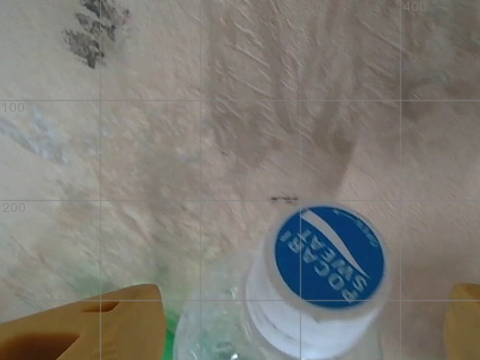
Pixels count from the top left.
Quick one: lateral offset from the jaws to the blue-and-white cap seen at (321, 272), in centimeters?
It comes to 0.3 centimetres right.
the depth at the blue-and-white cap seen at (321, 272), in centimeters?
Maybe 9.0 centimetres.
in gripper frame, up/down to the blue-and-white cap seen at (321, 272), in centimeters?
A correction of 0.9 centimetres up.
